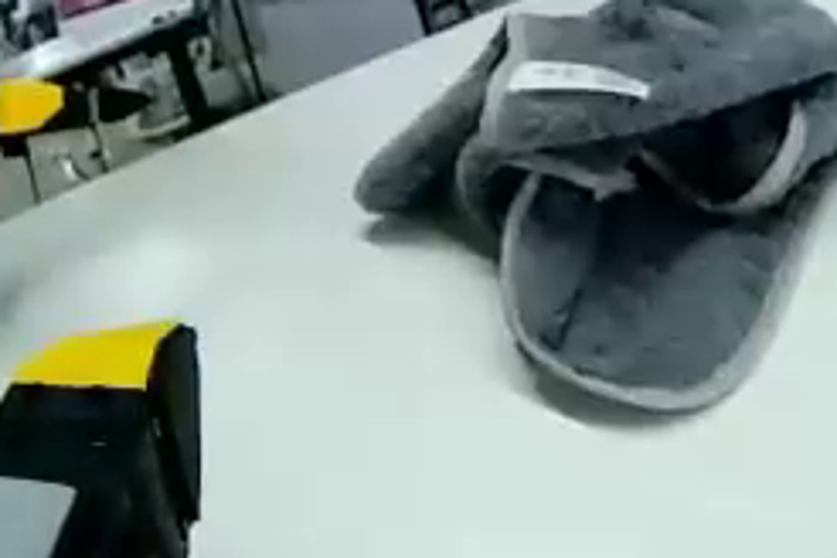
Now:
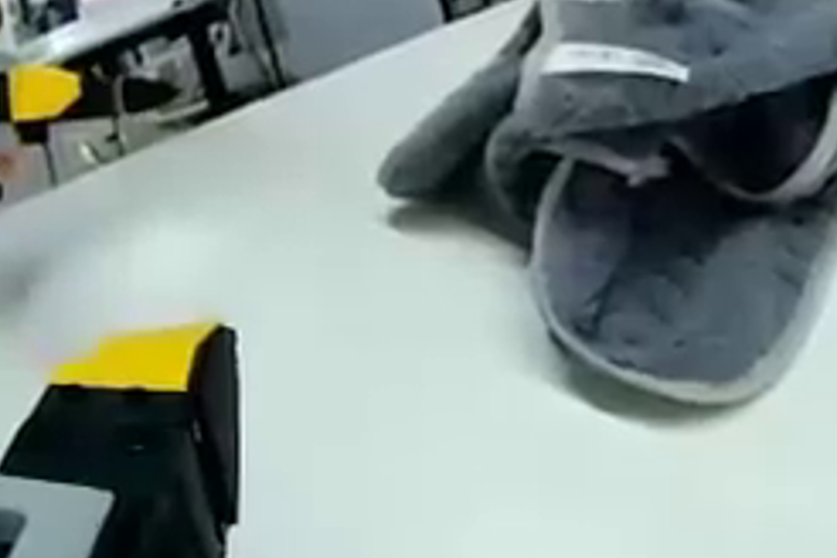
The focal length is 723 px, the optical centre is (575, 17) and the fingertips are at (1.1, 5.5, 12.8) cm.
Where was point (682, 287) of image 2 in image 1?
[646, 296]
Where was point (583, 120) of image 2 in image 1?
[549, 136]
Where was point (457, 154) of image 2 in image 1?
[430, 169]
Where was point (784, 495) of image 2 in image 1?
[747, 497]
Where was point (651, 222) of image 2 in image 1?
[617, 234]
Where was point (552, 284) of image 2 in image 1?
[520, 295]
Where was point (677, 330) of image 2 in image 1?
[642, 338]
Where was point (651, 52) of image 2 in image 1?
[614, 70]
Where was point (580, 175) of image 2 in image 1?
[547, 189]
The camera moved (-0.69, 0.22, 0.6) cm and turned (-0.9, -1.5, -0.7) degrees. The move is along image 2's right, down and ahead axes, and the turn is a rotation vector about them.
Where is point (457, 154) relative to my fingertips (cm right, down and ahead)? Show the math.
Same point in image 1: (430, 169)
Lens distortion: too large to triangulate
Depth: about 35.5 cm
Right of the camera: about -5.9 cm
Down from the camera: about 6.9 cm
From the fingertips = (right, down, depth) - fingertips = (-5.9, 6.9, 35.5) - (1.1, 5.5, 12.8) = (-7.0, 1.4, 22.7) cm
Would the fingertips close on that exact spot? no
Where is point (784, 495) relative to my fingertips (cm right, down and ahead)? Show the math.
Same point in image 1: (747, 497)
Lens distortion: too large to triangulate
Depth: about 15.1 cm
Right of the camera: about 5.4 cm
Down from the camera: about 12.3 cm
From the fingertips = (right, down, depth) - fingertips = (5.4, 12.3, 15.1) - (1.1, 5.5, 12.8) = (4.3, 6.8, 2.3) cm
Would the fingertips close on that exact spot? no
